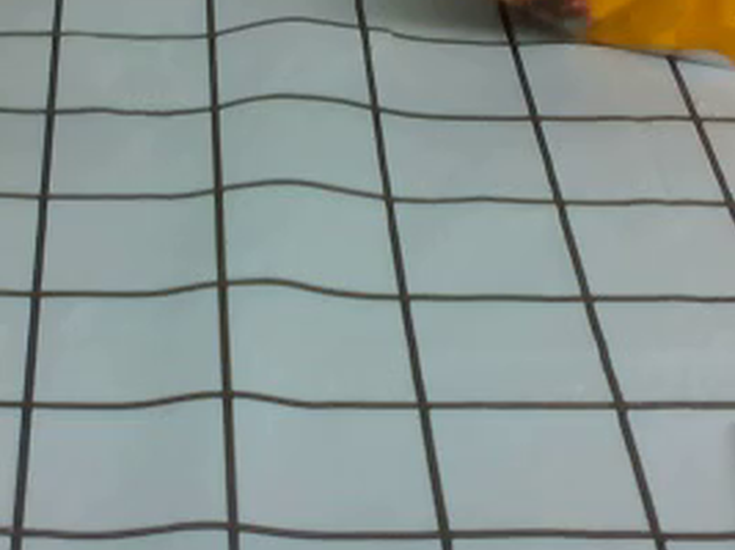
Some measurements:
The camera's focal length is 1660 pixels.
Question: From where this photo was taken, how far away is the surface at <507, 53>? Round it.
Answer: It's 22 inches away.

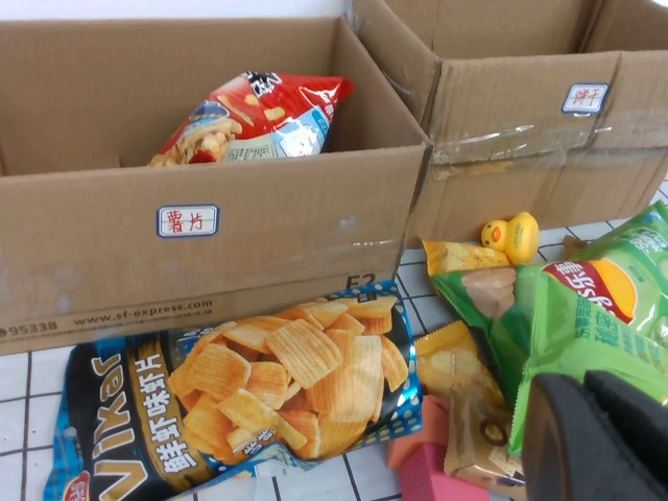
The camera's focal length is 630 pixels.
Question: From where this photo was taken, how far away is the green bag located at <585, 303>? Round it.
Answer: It's 16 inches away.

